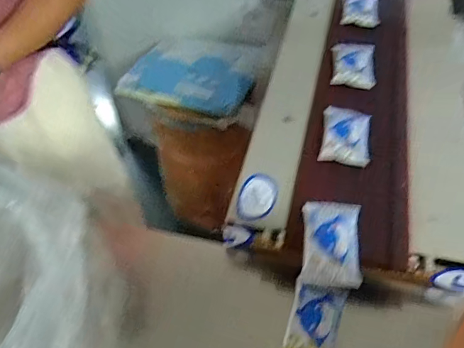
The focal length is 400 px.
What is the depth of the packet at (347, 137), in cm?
78.0
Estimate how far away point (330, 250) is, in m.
0.62
